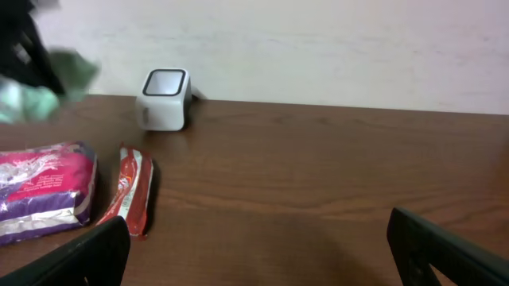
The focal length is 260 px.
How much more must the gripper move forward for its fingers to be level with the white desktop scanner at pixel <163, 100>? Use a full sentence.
The white desktop scanner at pixel <163, 100> lies ahead of the gripper tips, along the gripper axis, by 14.9 inches.
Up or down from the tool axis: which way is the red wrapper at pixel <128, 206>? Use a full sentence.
In the tool frame, pointing straight at the red wrapper at pixel <128, 206> requires the gripper to move down.
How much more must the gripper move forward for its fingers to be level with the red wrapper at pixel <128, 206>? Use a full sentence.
The red wrapper at pixel <128, 206> lies ahead of the gripper tips, along the gripper axis, by 6.1 inches.
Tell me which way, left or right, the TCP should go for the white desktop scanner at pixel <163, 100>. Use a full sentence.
From the hand's current position, the white desktop scanner at pixel <163, 100> is to the left.
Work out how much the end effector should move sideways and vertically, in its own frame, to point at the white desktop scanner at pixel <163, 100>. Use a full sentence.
The alignment correction needed for the white desktop scanner at pixel <163, 100> in the gripper's own frame is 6.4 inches left and 2.1 inches down.
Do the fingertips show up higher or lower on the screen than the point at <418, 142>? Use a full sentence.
In the photo, the fingertips appear lower than the point at <418, 142>.
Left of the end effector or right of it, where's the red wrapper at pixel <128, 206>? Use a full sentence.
For alignment with the red wrapper at pixel <128, 206>, the direction of travel is left.
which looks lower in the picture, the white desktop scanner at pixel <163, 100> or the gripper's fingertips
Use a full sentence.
The gripper's fingertips are lower in the picture.
